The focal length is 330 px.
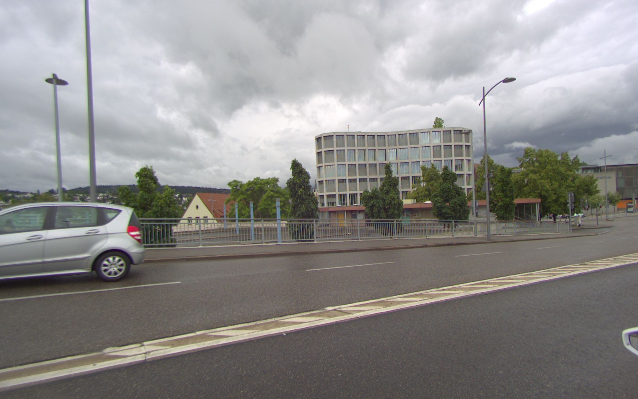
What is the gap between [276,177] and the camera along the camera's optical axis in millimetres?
59389

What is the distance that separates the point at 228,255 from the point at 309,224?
5504 millimetres

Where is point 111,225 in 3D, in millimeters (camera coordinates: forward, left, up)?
(6750, 4330, -479)

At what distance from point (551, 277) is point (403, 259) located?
3871mm

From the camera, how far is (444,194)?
840 inches

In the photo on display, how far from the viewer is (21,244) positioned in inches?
233

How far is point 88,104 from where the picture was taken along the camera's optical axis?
9008 millimetres

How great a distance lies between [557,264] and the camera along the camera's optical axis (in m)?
8.73

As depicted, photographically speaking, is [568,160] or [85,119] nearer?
[85,119]

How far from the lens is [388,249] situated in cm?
1252

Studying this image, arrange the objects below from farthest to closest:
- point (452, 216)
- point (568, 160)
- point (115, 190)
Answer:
point (568, 160)
point (452, 216)
point (115, 190)

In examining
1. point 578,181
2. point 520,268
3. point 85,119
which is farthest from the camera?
point 578,181

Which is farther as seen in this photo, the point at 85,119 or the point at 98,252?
the point at 85,119

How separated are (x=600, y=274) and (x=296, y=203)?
1110 centimetres

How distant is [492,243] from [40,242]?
642 inches

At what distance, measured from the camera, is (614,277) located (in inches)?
273

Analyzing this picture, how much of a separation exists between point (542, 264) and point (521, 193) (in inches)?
1860

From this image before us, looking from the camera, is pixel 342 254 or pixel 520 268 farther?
pixel 342 254

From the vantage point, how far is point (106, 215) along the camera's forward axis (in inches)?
264

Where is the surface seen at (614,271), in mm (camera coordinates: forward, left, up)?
(7493, -6713, -1534)

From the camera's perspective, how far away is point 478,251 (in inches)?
472

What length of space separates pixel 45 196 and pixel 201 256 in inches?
2299

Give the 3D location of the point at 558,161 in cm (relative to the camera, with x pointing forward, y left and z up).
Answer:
(5171, -3753, 612)
